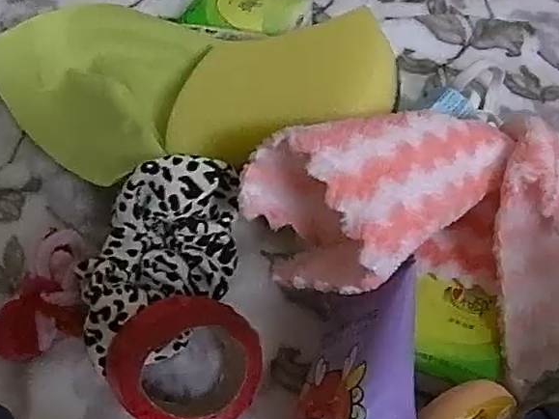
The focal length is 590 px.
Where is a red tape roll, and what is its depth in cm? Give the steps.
Position in the image: (156, 324)
Edge pixels: (134, 418), (237, 314)
Size in the image = sqrt((237 - 134)**2 + (418 - 314)**2) = 146 px
Real size ~ 5.4 cm
Depth = focal length * real size / size in the image = 590 * 5.4 / 146 = 21.8 cm
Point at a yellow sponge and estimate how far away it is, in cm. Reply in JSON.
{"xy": [322, 71], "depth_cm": 23.5}
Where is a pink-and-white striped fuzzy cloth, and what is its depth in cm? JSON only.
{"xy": [484, 203], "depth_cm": 21.1}
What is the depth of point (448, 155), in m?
0.196
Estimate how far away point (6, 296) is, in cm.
25.2
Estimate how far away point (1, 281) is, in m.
0.256
